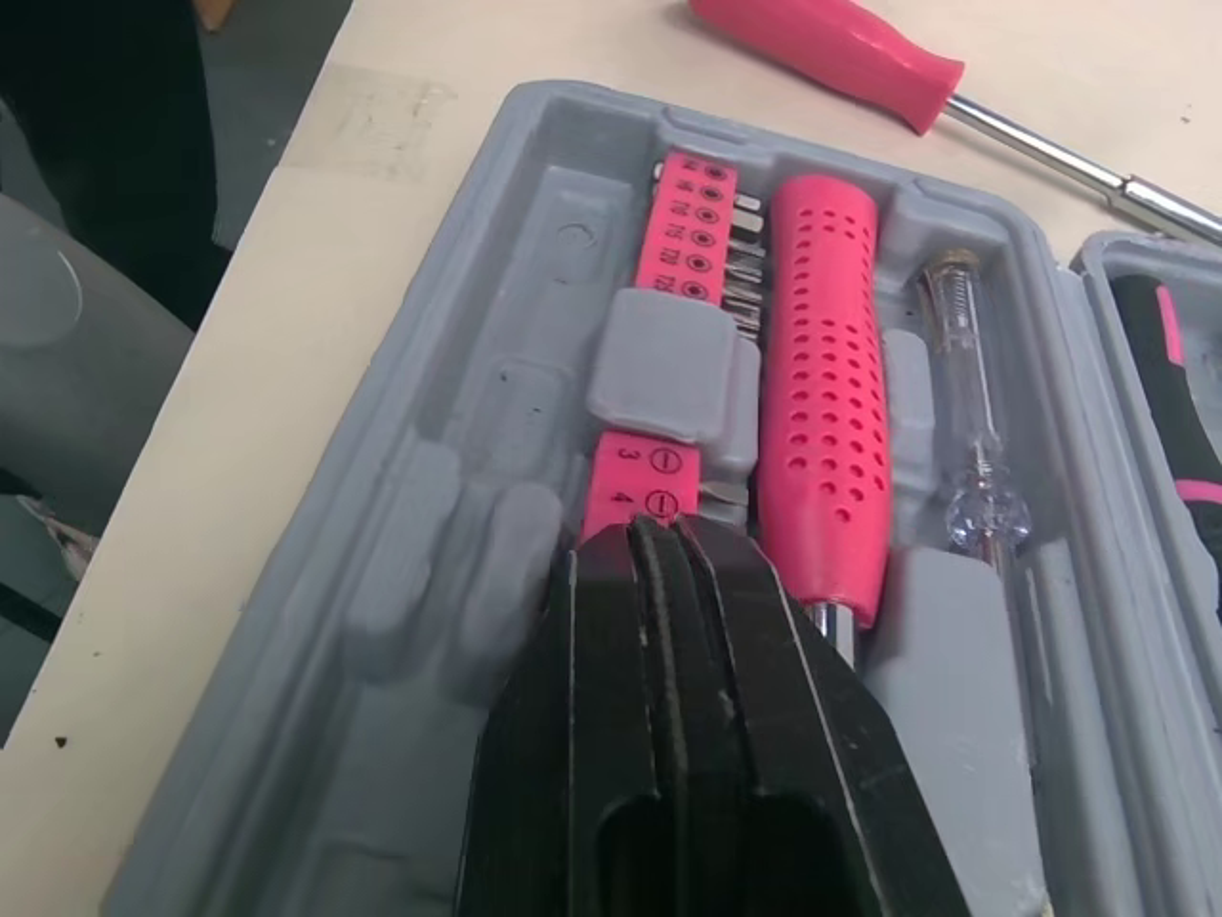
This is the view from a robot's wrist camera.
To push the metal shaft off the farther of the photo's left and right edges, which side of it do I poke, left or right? right
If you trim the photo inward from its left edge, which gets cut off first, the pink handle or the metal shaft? the pink handle
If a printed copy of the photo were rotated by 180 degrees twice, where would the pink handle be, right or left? right
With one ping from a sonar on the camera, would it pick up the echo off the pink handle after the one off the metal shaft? no
